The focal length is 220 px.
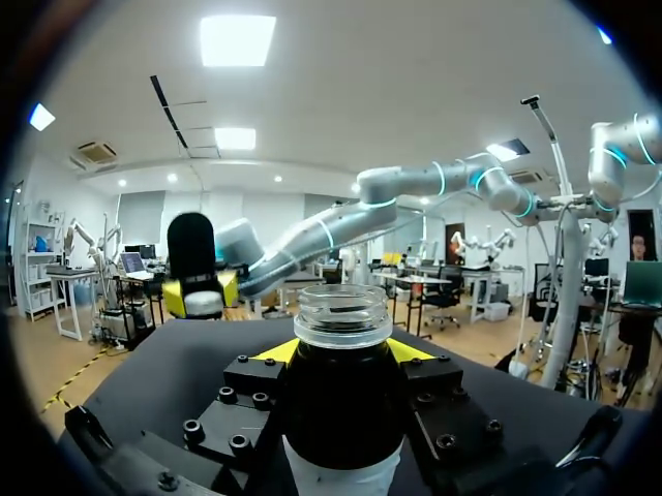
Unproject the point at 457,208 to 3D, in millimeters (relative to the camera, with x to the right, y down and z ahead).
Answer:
(2959, -1212, 4838)

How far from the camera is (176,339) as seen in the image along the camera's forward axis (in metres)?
0.399

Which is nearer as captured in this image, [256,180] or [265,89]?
[265,89]

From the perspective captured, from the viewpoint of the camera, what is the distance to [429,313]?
3.411m

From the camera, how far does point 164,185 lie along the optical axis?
3.051 meters

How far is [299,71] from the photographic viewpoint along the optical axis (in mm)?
1253

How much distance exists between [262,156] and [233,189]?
135.7 centimetres

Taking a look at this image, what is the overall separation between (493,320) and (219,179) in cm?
519.6

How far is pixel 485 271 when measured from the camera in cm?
313.0

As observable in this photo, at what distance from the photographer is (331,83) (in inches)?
56.09

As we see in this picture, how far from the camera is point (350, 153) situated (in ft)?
9.178

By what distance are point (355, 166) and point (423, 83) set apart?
6.421 ft

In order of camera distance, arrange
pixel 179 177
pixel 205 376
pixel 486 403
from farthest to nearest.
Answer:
1. pixel 179 177
2. pixel 205 376
3. pixel 486 403

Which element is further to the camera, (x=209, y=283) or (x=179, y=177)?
(x=179, y=177)

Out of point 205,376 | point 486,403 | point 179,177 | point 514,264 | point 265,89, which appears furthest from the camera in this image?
point 514,264

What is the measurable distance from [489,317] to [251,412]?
155.70 inches

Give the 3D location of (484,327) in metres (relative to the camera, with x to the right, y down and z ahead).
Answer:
(2.188, 1.065, 2.662)

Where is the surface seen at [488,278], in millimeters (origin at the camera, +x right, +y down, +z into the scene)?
(2620, 385, 3201)

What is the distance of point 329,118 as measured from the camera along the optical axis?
1.979 metres

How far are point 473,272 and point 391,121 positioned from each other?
256.0cm

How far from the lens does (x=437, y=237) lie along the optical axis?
15.308 feet

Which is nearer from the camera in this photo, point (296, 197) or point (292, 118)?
point (292, 118)

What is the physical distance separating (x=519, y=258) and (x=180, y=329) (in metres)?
5.737
